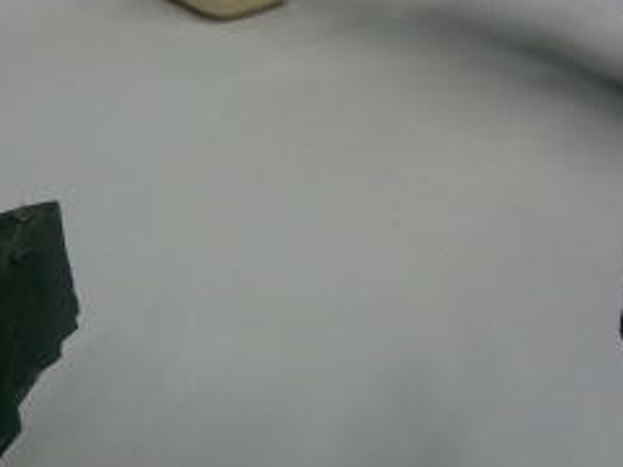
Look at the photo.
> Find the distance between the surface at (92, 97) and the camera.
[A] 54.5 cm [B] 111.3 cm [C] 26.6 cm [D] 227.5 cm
C
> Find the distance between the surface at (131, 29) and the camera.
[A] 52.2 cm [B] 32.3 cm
B
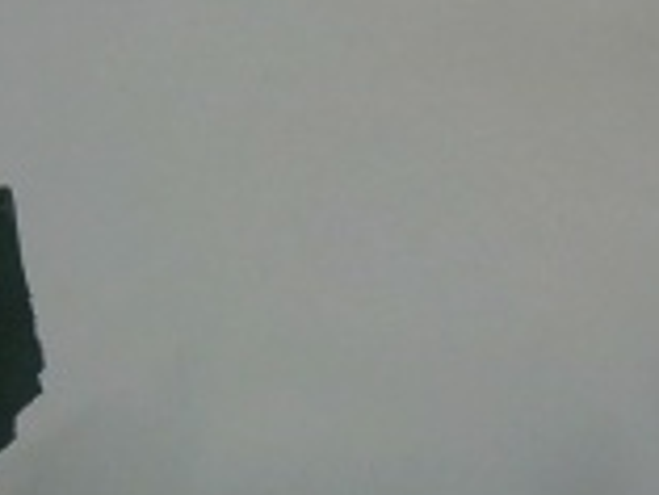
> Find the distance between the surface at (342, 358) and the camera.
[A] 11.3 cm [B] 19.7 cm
B
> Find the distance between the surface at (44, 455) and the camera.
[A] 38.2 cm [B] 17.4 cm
B
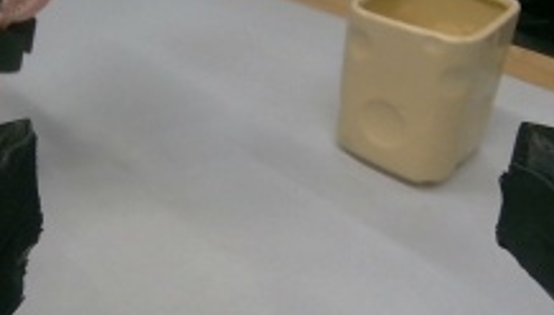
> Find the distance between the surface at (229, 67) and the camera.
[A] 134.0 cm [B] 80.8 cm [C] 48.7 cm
C
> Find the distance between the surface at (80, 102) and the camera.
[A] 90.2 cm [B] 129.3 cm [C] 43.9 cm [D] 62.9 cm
C
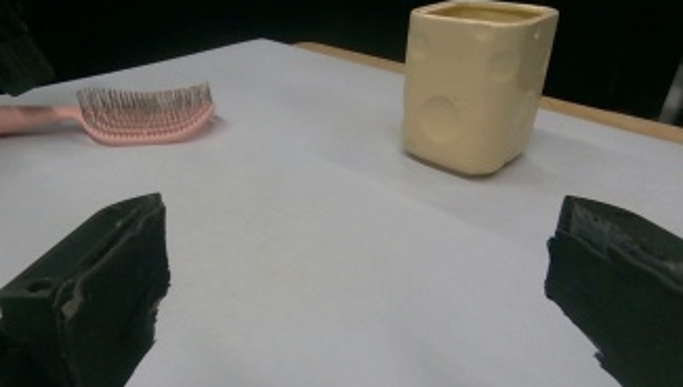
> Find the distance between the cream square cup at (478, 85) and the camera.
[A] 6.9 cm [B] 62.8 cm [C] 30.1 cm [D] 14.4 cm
C
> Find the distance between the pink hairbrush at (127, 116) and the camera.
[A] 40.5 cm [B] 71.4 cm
A
